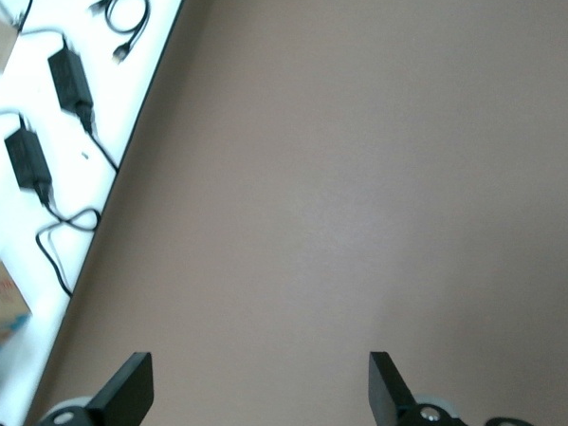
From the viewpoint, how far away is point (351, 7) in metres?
0.48

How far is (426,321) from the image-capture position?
41.9 centimetres

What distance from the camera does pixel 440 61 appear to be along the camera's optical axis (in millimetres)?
441

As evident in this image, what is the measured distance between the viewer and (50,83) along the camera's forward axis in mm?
634

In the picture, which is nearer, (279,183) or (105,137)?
(279,183)

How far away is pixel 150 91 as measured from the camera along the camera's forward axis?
0.57 m

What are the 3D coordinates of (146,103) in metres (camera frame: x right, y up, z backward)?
(-0.212, 0.168, -0.567)

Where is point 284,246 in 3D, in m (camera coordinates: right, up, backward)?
(0.001, -0.043, -0.479)

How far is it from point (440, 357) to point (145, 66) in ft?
1.90

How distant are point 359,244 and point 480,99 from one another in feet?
0.72

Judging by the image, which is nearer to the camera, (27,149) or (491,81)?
(491,81)

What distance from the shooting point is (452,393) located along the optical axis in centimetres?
40.4

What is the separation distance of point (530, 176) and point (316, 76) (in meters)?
0.28

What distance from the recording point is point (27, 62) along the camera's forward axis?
0.66 meters

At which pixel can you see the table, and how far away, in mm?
[255, 396], 472 mm

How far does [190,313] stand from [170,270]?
6.8 centimetres

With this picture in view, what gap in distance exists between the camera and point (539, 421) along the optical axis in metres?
0.38

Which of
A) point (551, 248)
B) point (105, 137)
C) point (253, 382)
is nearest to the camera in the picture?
point (551, 248)
